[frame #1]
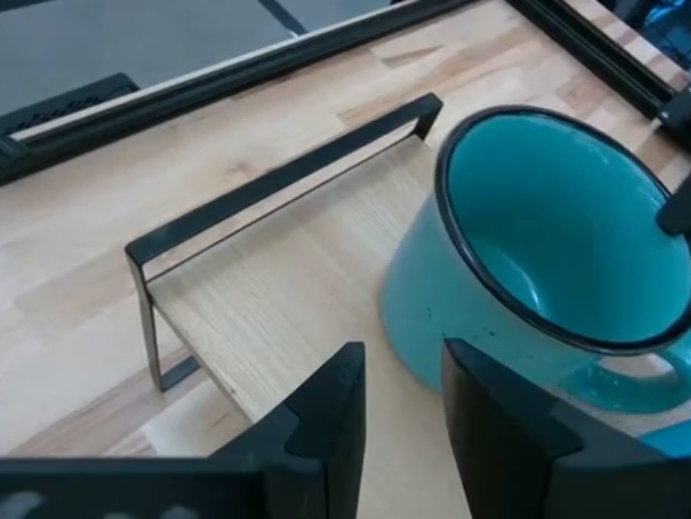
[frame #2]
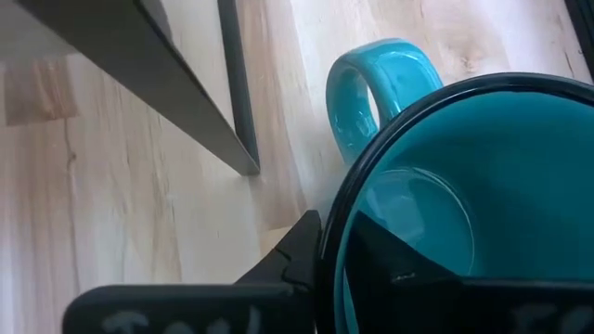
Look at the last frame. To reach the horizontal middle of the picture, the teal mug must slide left.
